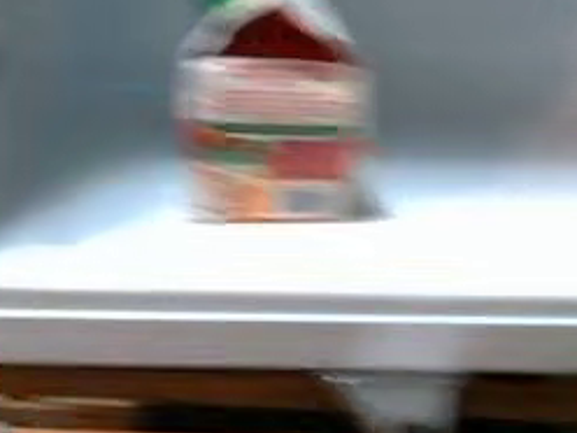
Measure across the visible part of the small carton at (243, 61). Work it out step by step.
True size ~ 6.4 cm
Edges: (177, 61), (357, 61)
Size in the image = 357 - 177 = 180 px
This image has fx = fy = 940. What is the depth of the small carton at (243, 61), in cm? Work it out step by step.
Depth = focal length * true size / size in the image = 940 * 6.4 / 180 = 33.4 cm
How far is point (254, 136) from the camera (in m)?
0.347
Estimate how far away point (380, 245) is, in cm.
35.8
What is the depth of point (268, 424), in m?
0.353
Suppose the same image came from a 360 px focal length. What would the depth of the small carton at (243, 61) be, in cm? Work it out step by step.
Depth = focal length * true size / size in the image = 360 * 6.4 / 180 = 12.8 cm
